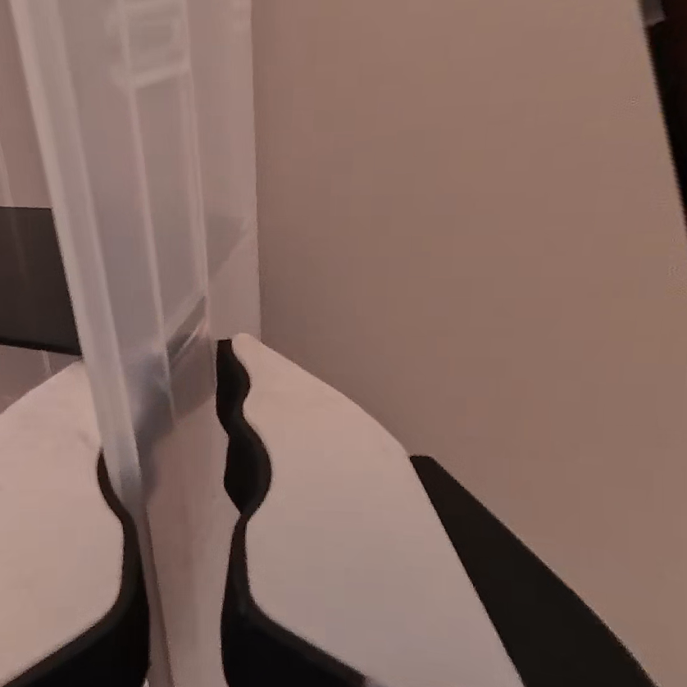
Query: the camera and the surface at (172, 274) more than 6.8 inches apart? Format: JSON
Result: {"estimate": false}
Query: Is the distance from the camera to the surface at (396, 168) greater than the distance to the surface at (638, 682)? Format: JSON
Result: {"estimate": true}
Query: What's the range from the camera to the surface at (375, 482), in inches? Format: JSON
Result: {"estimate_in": 3.7}
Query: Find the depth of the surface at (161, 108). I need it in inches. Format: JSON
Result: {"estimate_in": 4.0}
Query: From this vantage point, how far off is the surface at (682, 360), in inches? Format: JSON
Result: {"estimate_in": 8.8}
